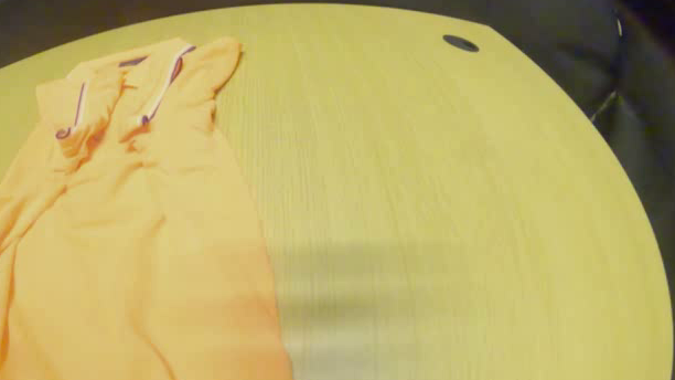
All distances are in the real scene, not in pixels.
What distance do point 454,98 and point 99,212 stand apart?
0.354m

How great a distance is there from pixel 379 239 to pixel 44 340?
0.748 ft

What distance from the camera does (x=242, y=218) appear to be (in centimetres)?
22.1

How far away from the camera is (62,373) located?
129 millimetres

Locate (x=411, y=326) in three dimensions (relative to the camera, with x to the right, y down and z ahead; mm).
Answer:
(48, 83, 188)

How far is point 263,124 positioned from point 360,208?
0.121m

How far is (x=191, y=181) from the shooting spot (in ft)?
0.776

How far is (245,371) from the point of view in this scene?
157 millimetres

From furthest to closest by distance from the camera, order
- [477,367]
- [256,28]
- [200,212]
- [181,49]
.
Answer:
[256,28] > [181,49] > [200,212] > [477,367]

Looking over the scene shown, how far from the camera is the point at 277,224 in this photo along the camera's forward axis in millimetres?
224

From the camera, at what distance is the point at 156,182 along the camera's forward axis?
0.770ft

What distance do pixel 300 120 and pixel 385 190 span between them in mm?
103

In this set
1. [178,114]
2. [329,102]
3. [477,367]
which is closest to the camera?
[477,367]

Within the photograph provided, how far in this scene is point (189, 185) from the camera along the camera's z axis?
0.234 m

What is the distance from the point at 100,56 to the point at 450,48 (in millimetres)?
498

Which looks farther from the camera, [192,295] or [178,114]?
[178,114]

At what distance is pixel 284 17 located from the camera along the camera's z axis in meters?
0.487

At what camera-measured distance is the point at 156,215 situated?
21.4cm

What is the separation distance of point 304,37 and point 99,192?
345 millimetres

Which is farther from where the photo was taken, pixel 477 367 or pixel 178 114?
pixel 178 114

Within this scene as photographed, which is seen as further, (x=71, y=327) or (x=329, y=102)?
(x=329, y=102)

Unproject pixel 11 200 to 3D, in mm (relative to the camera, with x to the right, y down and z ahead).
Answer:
(-257, -8, 198)

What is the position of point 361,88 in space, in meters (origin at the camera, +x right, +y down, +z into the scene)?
(0.031, -0.115, 0.346)
